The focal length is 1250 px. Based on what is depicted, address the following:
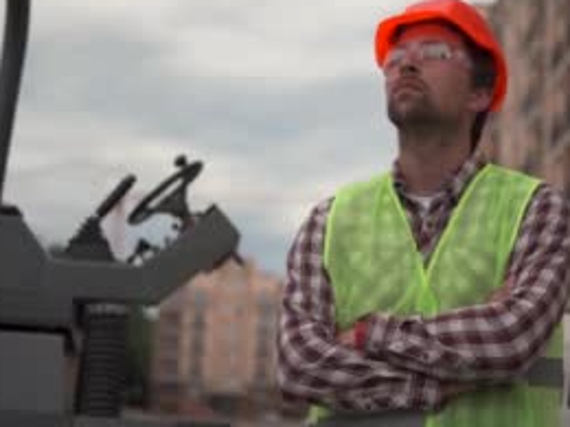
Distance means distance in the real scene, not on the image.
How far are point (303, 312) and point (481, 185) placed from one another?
43 cm

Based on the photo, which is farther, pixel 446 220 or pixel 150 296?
pixel 150 296

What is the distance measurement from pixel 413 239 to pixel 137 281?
1119 mm

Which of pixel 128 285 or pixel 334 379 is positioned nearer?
pixel 334 379

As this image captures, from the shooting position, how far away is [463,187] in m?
2.49

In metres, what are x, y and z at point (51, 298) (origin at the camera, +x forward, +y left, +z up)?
(3.25, 0.59, -0.22)

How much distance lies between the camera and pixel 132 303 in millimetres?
3342

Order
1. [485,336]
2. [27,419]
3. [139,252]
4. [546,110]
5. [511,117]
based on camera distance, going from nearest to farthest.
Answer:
[485,336], [27,419], [139,252], [546,110], [511,117]

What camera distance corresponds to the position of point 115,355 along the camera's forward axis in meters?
3.36

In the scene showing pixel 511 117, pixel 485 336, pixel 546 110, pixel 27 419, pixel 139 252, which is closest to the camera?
pixel 485 336

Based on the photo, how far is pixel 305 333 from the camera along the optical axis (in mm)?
2383

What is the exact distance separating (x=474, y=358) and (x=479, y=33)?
27.3 inches

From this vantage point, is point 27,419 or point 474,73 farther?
point 27,419

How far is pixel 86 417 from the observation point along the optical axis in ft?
10.4

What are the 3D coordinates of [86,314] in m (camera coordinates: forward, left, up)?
(3.38, 0.52, -0.27)

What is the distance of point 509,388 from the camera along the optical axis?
2.30m

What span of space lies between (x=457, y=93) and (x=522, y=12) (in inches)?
2218

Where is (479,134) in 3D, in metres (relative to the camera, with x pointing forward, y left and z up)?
(2.67, -0.42, 0.17)

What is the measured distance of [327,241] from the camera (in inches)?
98.1

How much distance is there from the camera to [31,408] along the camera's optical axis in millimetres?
3162

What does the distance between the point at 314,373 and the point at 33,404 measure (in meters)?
1.11

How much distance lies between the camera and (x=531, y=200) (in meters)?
2.43

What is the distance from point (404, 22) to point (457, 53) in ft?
0.43
